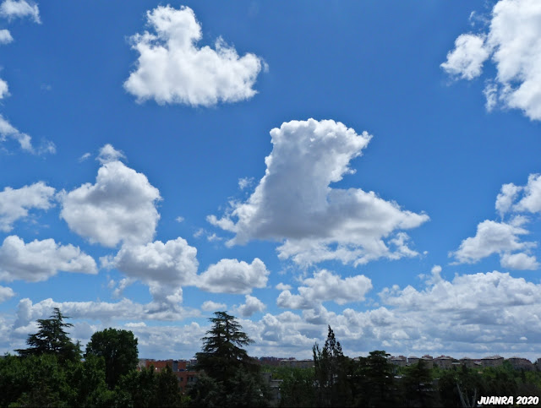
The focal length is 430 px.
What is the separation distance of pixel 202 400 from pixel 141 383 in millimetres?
11646

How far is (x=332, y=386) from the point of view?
92.8ft

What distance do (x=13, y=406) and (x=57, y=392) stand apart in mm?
5644

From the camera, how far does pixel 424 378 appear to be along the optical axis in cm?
3309

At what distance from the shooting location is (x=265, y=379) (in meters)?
43.1

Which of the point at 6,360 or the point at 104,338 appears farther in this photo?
the point at 104,338

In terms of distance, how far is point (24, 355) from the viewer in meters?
59.6

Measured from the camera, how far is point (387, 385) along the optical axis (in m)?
33.5

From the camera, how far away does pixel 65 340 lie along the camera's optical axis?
62.8 meters

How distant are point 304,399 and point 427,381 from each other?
958cm

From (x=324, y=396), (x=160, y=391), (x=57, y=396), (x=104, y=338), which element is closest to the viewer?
(x=324, y=396)

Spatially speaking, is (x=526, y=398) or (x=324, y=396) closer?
(x=324, y=396)

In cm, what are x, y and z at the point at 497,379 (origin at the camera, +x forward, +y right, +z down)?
(7175, 3789, 2935)

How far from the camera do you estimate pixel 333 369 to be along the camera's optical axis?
96.0 ft

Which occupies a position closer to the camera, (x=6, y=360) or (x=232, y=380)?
(x=232, y=380)

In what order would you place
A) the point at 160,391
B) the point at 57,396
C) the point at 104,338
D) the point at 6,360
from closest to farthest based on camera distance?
1. the point at 160,391
2. the point at 57,396
3. the point at 6,360
4. the point at 104,338

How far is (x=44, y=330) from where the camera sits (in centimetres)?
6147

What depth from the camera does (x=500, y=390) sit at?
57125 mm

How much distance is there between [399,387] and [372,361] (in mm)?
2969

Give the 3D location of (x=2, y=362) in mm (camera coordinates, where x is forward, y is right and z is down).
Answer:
(46531, -29058, 17206)

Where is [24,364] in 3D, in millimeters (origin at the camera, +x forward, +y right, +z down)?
(44719, -25551, 16712)

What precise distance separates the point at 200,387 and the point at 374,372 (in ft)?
50.1

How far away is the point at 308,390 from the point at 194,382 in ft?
34.4
